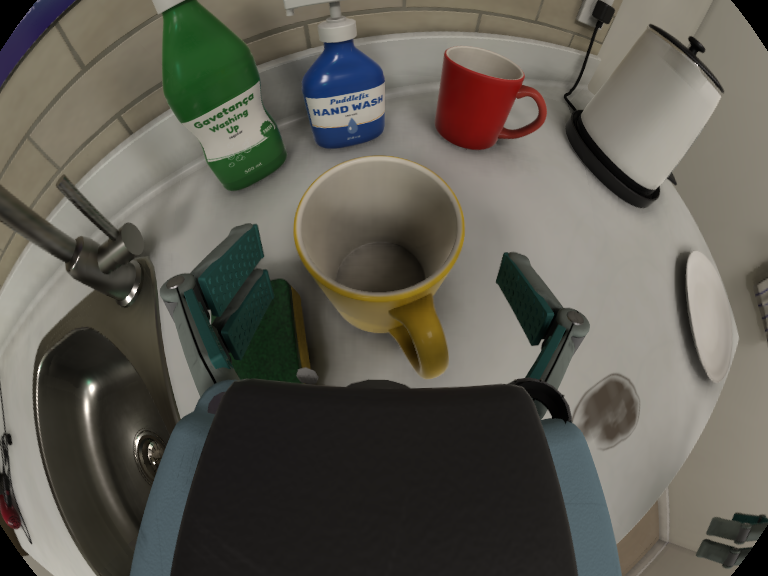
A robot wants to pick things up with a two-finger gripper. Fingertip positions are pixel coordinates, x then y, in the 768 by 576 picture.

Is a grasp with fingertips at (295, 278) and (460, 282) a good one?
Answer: Yes

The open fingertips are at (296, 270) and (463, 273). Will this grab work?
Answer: Yes

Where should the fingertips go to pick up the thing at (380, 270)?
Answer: [[296, 263], [461, 279]]

